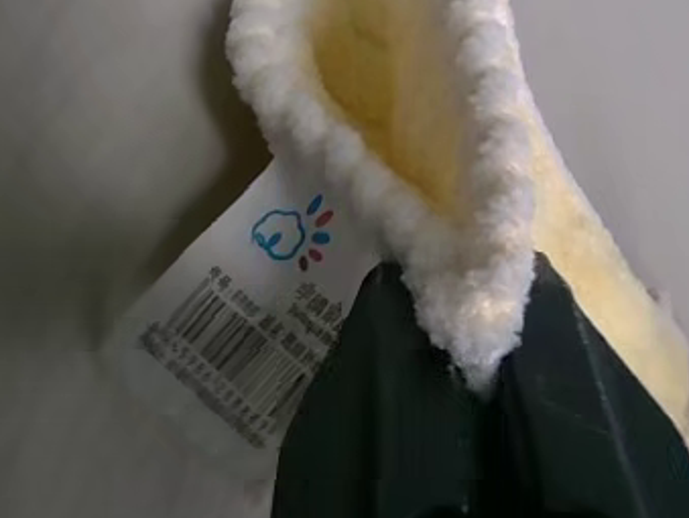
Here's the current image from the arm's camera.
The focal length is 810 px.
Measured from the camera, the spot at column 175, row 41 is eleven centimetres away.
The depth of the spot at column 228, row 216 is eleven centimetres.
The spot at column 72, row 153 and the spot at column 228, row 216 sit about two centimetres from each other.
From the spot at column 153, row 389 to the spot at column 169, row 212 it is two centimetres.
